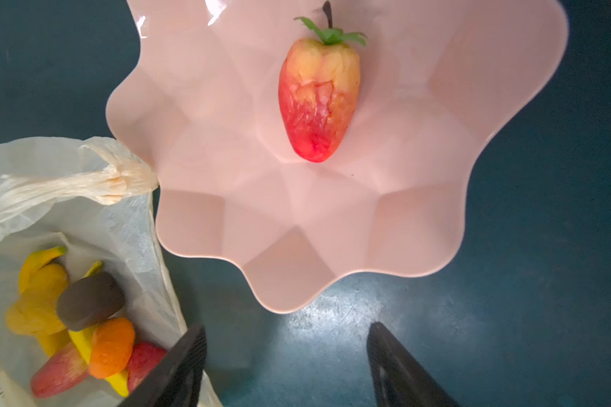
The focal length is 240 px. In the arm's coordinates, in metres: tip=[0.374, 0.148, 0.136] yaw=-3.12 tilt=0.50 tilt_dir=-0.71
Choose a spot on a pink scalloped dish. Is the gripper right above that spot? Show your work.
Pink scalloped dish: pixel (302, 218)
Going straight down, the gripper lands at: (320, 268)
Gap right in the picture ≈ -0.020 m
Gap up in the picture ≈ 0.025 m
Picture right, in the arm's axes = (cos(yaw), sin(yaw)) = (cos(-3.12), sin(-3.12)) = (-1.000, -0.022)
Picture up, in the arm's axes = (-sin(yaw), cos(yaw)) = (0.022, -1.000)
Move = gap right × picture right + gap up × picture up = -0.020 × (-1.000, -0.022) + 0.025 × (0.022, -1.000) = (0.021, -0.025) m
Target = tip + move = (0.374, 0.148) + (0.021, -0.025) = (0.395, 0.123) m
Length of the move = √(0.021² + (-0.025)²) = 0.033 m
Lined up (within 0.02 m)? 0.033 ≥ 0.02, so no
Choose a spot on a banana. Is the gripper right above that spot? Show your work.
Banana: pixel (37, 260)
Going straight down, the gripper lands at: (320, 268)
Gap right in the picture ≈ -0.392 m
Gap up in the picture ≈ -0.055 m (as if seen from straight overhead; perspective puts the point's pixel above the landing spot)
Picture right, in the arm's axes = (cos(yaw), sin(yaw)) = (cos(-3.12), sin(-3.12)) = (-1.000, -0.022)
Picture up, in the arm's axes = (-sin(yaw), cos(yaw)) = (0.022, -1.000)
Move = gap right × picture right + gap up × picture up = -0.392 × (-1.000, -0.022) + (-0.055) × (0.022, -1.000) = (0.391, 0.064) m
Target = tip + move = (0.374, 0.148) + (0.391, 0.064) = (0.765, 0.212) m
Length of the move = √(0.391² + 0.064²) = 0.396 m
Lined up (within 0.02 m)? 0.396 ≥ 0.02, so no
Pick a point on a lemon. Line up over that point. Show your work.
Lemon: pixel (35, 305)
Going straight down, the gripper lands at: (320, 268)
Gap right in the picture ≈ -0.359 m
Gap up in the picture ≈ -0.098 m
Picture right, in the arm's axes = (cos(yaw), sin(yaw)) = (cos(-3.12), sin(-3.12)) = (-1.000, -0.022)
Picture up, in the arm's axes = (-sin(yaw), cos(yaw)) = (0.022, -1.000)
Move = gap right × picture right + gap up × picture up = -0.359 × (-1.000, -0.022) + (-0.098) × (0.022, -1.000) = (0.357, 0.106) m
Target = tip + move = (0.374, 0.148) + (0.357, 0.106) = (0.731, 0.254) m
Length of the move = √(0.357² + 0.106²) = 0.372 m
Lined up before the move (within 0.02 m)? 0.372 ≥ 0.02, so no
